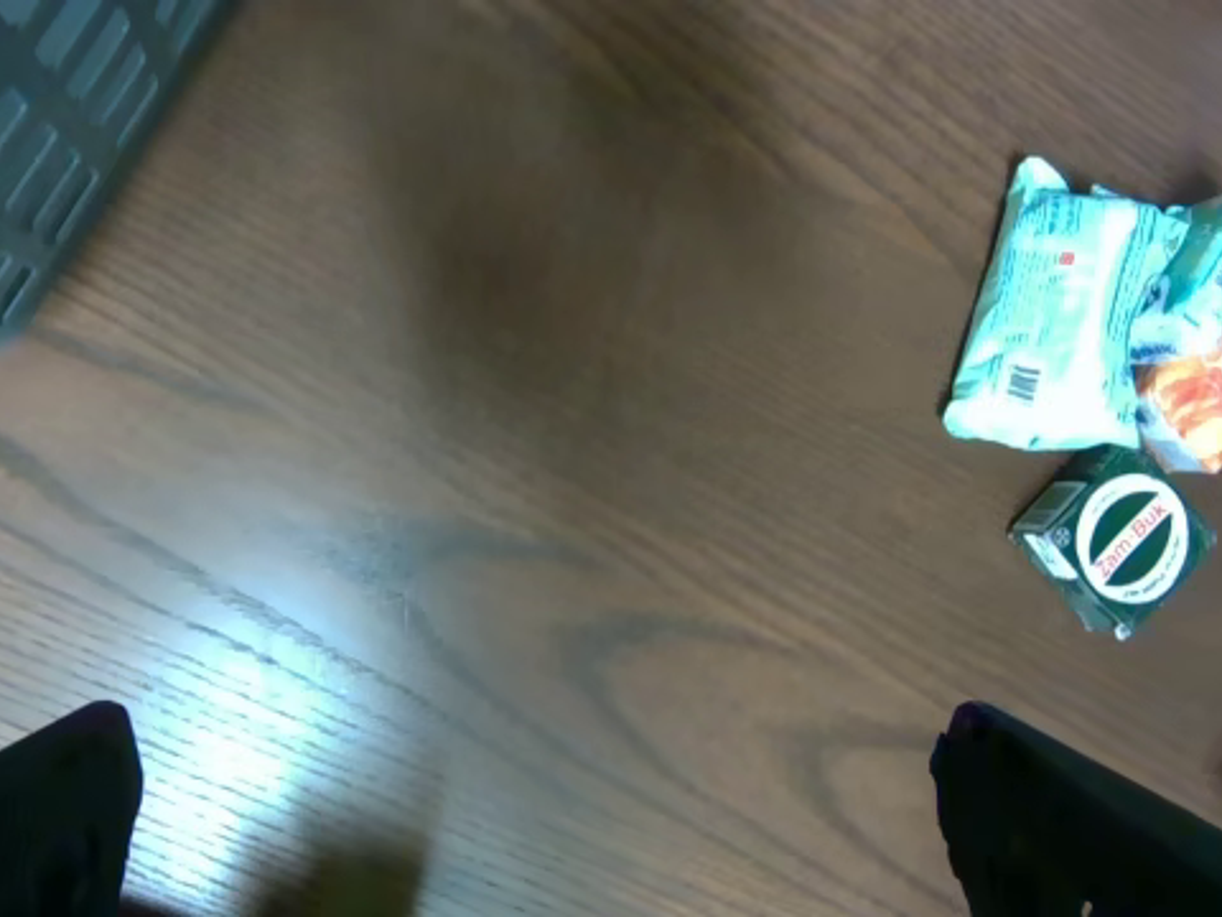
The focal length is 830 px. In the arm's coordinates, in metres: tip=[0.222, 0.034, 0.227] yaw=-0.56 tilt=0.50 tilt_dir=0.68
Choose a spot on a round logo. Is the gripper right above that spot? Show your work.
Round logo: at (1131, 520)
Where the gripper would land: (423, 550)
Gap right in the picture ≈ 0.301 m
Gap up in the picture ≈ 0.014 m
Picture right, in the arm's axes = (cos(yaw), sin(yaw)) = (cos(-0.56), sin(-0.56)) = (0.847, -0.531)
Picture up, in the arm's axes = (-sin(yaw), cos(yaw)) = (0.531, 0.847)
Move = gap right × picture right + gap up × picture up = 0.301 × (0.847, -0.531) + 0.014 × (0.531, 0.847) = (0.262, -0.148) m
New position = tip + move = (0.222, 0.034) + (0.262, -0.148) = (0.484, -0.114) m
Distance to move = √(0.262² + (-0.148)²) = 0.301 m
Lined up (within 0.02 m)? 0.301 ≥ 0.02, so no
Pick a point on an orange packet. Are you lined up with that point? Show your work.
Orange packet: at (1213, 396)
Where the gripper would land: (423, 550)
Gap right in the picture ≈ 0.333 m
Gap up in the picture ≈ 0.068 m
Picture right, in the arm's axes = (cos(yaw), sin(yaw)) = (cos(-0.56), sin(-0.56)) = (0.847, -0.531)
Picture up, in the arm's axes = (-sin(yaw), cos(yaw)) = (0.531, 0.847)
Move = gap right × picture right + gap up × picture up = 0.333 × (0.847, -0.531) + 0.068 × (0.531, 0.847) = (0.318, -0.119) m
New position = tip + move = (0.222, 0.034) + (0.318, -0.119) = (0.540, -0.085) m
Distance to move = √(0.318² + (-0.119)²) = 0.340 m
Lined up (within 0.02 m)? 0.340 ≥ 0.02, so no
